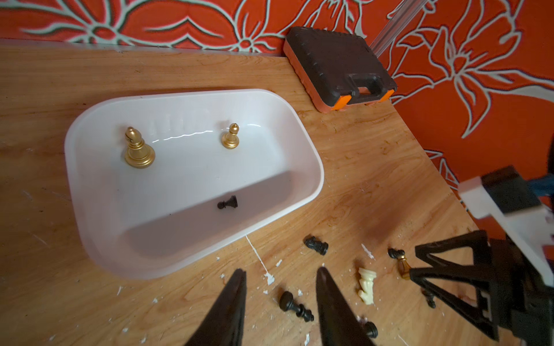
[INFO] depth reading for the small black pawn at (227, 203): 24.8 cm.
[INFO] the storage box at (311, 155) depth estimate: 27.2 cm.
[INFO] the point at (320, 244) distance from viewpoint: 27.4 cm.
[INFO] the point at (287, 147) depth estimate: 30.8 cm.
